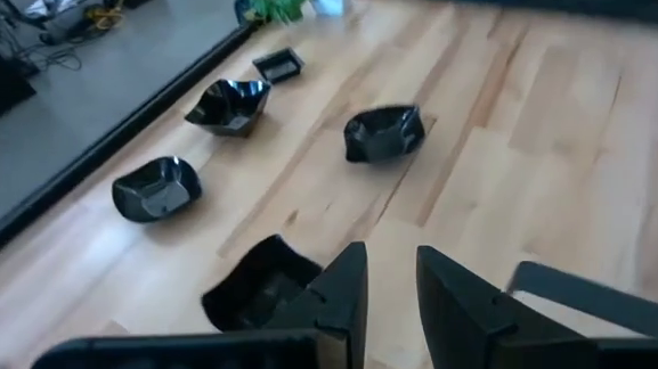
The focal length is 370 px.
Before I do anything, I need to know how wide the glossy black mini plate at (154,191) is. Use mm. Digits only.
87

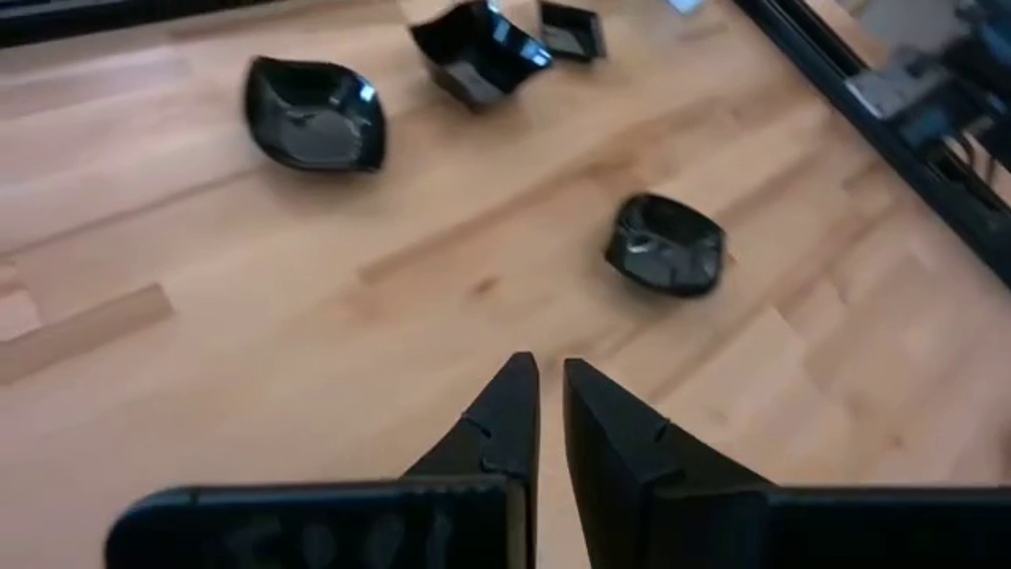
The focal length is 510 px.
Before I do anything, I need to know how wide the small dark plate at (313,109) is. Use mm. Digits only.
83

